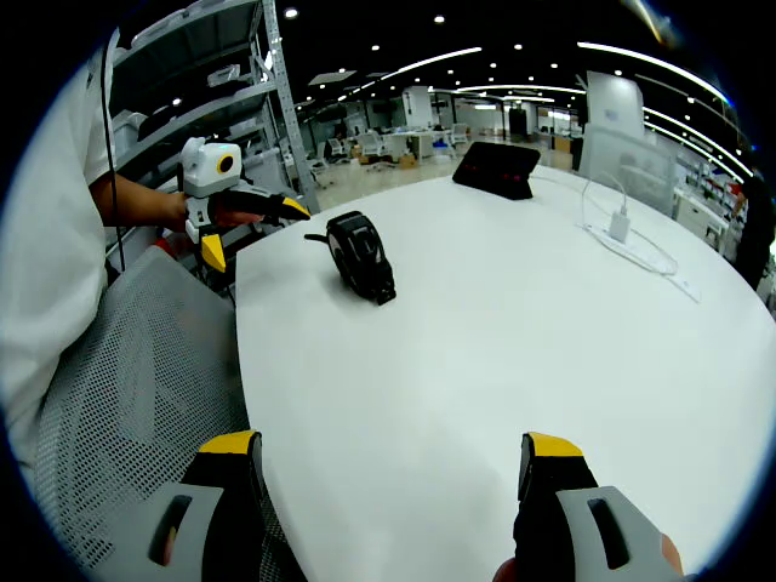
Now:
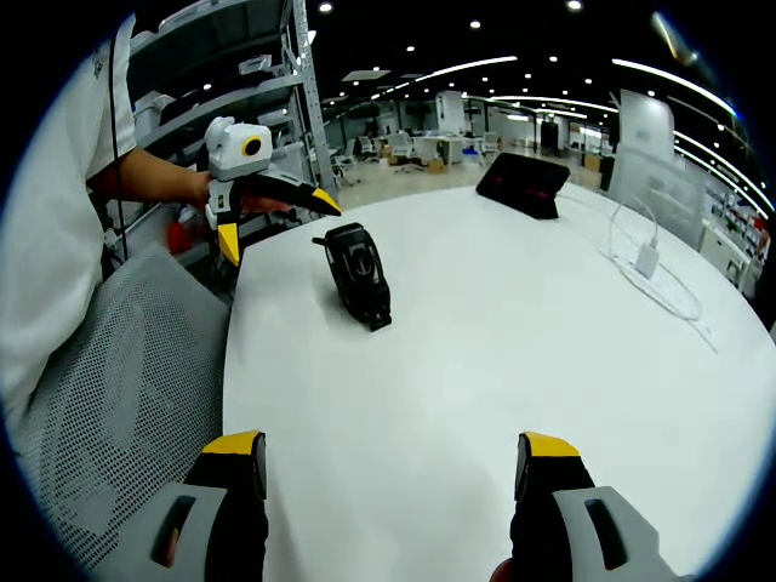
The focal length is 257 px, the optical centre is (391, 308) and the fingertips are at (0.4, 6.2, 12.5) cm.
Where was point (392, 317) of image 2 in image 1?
[396, 291]
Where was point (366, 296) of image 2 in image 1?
[371, 275]
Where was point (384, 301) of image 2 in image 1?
[388, 278]
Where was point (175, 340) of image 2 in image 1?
[184, 340]
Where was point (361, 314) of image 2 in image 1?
[368, 291]
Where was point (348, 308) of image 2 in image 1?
[354, 288]
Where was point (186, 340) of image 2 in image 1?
[194, 340]
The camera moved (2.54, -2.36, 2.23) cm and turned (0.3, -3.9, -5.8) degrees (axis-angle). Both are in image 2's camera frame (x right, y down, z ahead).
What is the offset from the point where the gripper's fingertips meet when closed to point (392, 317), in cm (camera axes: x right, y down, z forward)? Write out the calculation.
Same point in image 1: (396, 291)
Lens distortion: small
Corrected for the turn = (396, 291) rotated by (-0.3, 3.9, 5.8) degrees = (415, 294)
Parallax in x = 415 - 392 = 23 px
Pixels from centre = 415 - 391 = 24 px
Depth = (focal length * move right - pixels from centre * move ahead) / parallax = (257 * 2.54 - 24 * 2.23) / 23 = (652.78 - 53.52) / 23 = 599.26 / 23 = 26.1 cm
Right of the camera = (x - centre x) * depth / focal length = (392 - 391) * 26.1 / 257 = 0.1 cm
Down from the camera = (y - centre y) * depth / focal length = (317 - 308) * 26.1 / 257 = 0.9 cm
Offset = (right, down, depth) - fingertips = (0.1, 0.9, 26.1) - (0.4, 6.2, 12.5) = (-0.3, -5.3, 13.6) cm
Between the fingers? no
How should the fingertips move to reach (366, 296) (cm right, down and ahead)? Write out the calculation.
Same point in image 1: (371, 275)
Lens distortion: small
Corrected for the turn = (371, 275) rotated by (-0.3, 3.9, 5.8) degrees = (392, 275)
Parallax in x = 392 - 366 = 26 px
Pixels from centre = 392 - 391 = 1 px
Depth = (focal length * move right - pixels from centre * move ahead) / parallax = (257 * 2.54 - 1 * 2.23) / 26 = (652.78 - 2.23) / 26 = 650.55 / 26 = 25.0 cm
Right of the camera = (x - centre x) * depth / focal length = (366 - 391) * 25.0 / 257 = -2.4 cm
Down from the camera = (y - centre y) * depth / focal length = (296 - 308) * 25.0 / 257 = -1.2 cm
Offset = (right, down, depth) - fingertips = (-2.4, -1.2, 25.0) - (0.4, 6.2, 12.5) = (-2.8, -7.4, 12.5) cm
Between the fingers? no
